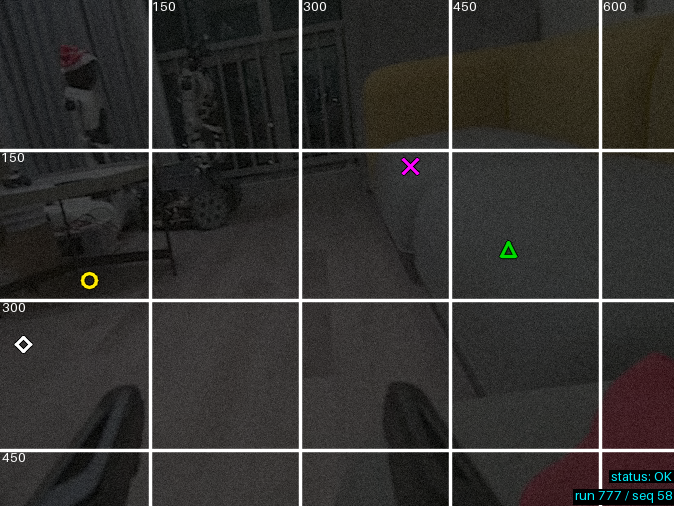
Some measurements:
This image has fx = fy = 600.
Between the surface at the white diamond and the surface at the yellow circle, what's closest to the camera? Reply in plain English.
Comparing how far the surface at the white diamond and the surface at the yellow circle are from the camera, the nearer is the surface at the white diamond.

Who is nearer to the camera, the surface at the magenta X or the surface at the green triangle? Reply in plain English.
Weighing the surface at the magenta X against the surface at the green triangle for camera distance, the nearer is the surface at the green triangle.

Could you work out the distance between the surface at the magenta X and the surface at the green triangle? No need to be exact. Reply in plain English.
The 3D distance between the surface at the magenta X and the surface at the green triangle comes to 108 centimeters.

